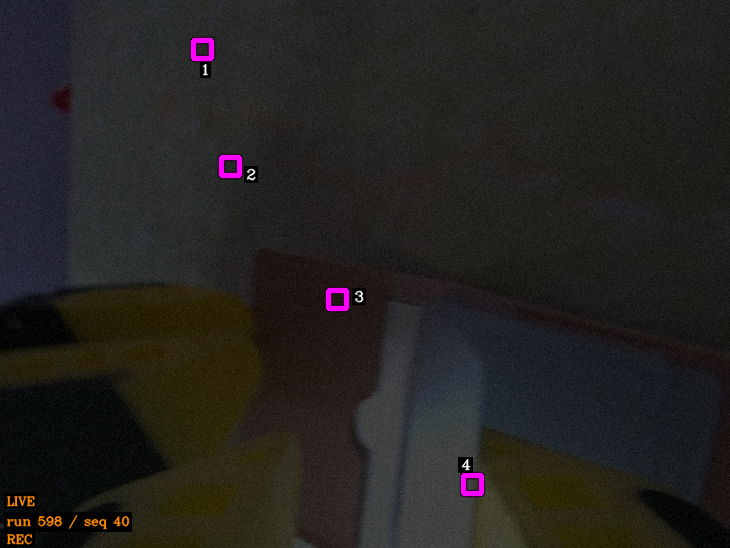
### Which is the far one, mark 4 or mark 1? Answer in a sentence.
Seen from the camera, of mark 4 and mark 1 the further one is mark 1.

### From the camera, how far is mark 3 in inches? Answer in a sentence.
The range from the camera to mark 3 is 6.2 inches.

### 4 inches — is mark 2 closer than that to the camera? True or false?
False

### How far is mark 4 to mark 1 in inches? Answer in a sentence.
Between mark 4 and mark 1, the distance is 10.1 inches.

